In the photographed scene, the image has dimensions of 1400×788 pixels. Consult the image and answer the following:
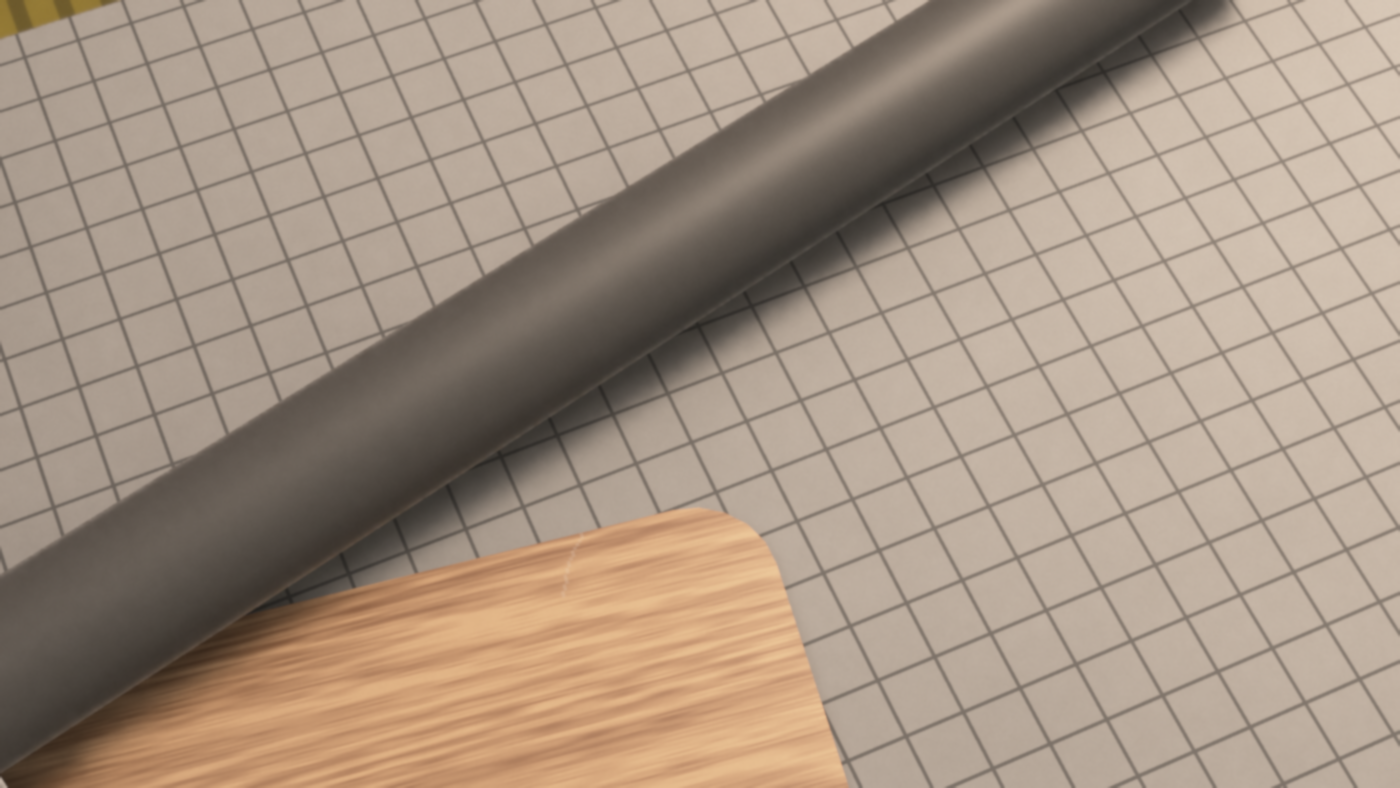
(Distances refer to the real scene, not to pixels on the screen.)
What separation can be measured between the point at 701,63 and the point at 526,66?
3.2 cm

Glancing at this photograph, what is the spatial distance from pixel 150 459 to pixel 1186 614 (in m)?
0.170

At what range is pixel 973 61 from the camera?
0.367m

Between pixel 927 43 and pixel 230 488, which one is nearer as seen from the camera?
pixel 230 488

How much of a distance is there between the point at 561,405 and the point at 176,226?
81 millimetres

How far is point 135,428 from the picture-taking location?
35.9 centimetres

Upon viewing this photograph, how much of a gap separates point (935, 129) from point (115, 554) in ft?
0.493

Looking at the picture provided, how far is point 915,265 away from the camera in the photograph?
376 mm

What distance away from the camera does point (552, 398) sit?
1.130 feet

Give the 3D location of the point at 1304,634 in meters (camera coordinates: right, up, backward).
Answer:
(0.096, -0.038, -0.345)

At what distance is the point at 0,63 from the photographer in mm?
393

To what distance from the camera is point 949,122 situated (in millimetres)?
366

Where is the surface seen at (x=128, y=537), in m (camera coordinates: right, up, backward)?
(-0.084, -0.021, -0.320)

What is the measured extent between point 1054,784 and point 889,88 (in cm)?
11.7

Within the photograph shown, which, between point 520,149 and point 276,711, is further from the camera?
point 520,149

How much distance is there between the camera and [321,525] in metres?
0.329

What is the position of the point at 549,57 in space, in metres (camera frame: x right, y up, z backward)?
(-0.027, 0.061, -0.396)

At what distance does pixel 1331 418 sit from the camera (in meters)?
0.363

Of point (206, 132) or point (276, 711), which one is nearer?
point (276, 711)

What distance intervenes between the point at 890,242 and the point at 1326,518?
8.7 cm

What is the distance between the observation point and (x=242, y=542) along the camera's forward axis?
12.72 inches
